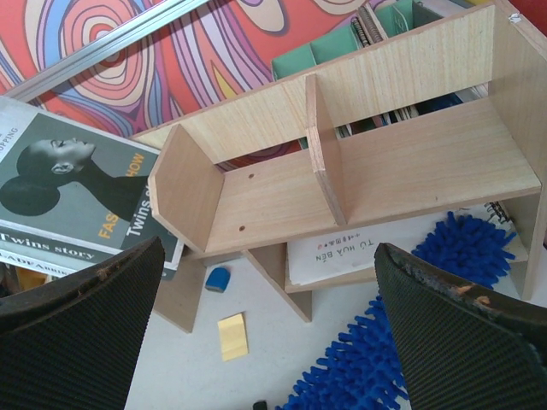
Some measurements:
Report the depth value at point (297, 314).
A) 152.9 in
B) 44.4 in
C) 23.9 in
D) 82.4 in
C) 23.9 in
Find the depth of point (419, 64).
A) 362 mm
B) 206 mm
A) 362 mm
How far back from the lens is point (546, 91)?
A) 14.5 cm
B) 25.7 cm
B) 25.7 cm
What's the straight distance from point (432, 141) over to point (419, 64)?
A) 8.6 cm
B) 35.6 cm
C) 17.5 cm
A) 8.6 cm
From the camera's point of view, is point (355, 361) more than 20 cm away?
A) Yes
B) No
A) Yes
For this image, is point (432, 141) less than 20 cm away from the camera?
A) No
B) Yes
A) No
